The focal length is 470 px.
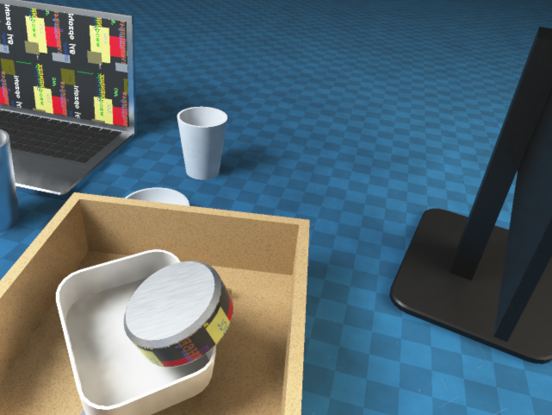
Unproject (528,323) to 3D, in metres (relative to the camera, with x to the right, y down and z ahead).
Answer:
(0.264, 0.122, 0.501)

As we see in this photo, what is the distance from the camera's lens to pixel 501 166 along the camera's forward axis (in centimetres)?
47.2

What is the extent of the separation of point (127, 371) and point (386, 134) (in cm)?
65.7

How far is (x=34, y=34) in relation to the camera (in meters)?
0.747

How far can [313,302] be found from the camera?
1.689 ft

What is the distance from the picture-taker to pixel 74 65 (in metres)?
0.754

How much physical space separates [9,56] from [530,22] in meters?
1.904

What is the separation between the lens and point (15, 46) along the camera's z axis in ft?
2.500

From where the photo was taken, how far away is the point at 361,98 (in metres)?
1.033

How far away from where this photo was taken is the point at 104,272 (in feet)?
1.372

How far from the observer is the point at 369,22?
166.4 centimetres

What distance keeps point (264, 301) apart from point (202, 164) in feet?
0.850

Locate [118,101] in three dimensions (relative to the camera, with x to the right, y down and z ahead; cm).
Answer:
(-25.7, -17.3, 76.5)

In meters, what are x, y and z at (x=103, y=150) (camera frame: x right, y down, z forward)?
(-0.266, -0.088, 0.728)

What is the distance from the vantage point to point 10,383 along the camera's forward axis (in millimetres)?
403

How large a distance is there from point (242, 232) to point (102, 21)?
43.3 cm
